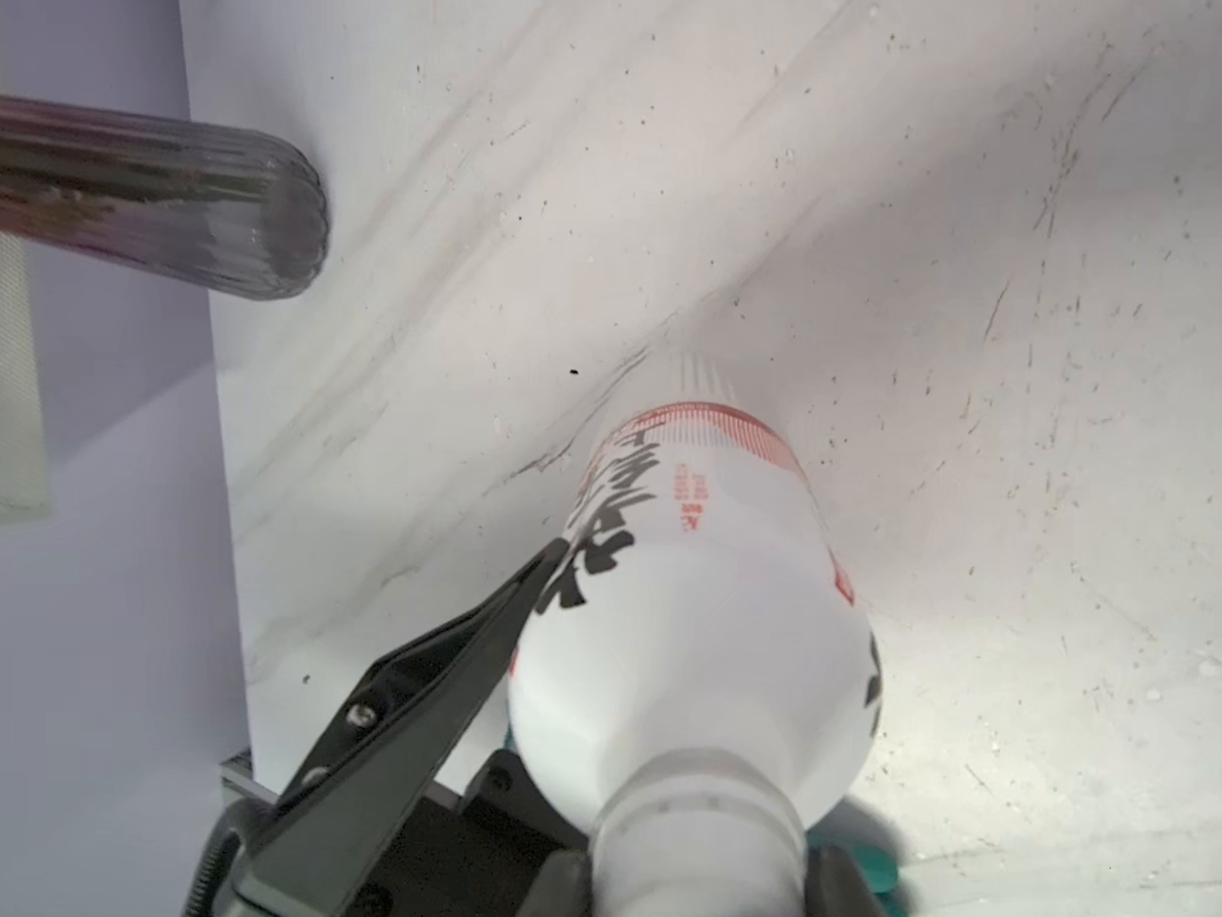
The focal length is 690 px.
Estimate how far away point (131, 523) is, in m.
0.569
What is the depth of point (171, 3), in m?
0.577
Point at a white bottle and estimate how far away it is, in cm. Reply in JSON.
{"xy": [694, 669], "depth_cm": 11.4}
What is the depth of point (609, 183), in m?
0.336
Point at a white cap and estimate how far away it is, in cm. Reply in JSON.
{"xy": [700, 836], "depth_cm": 8.6}
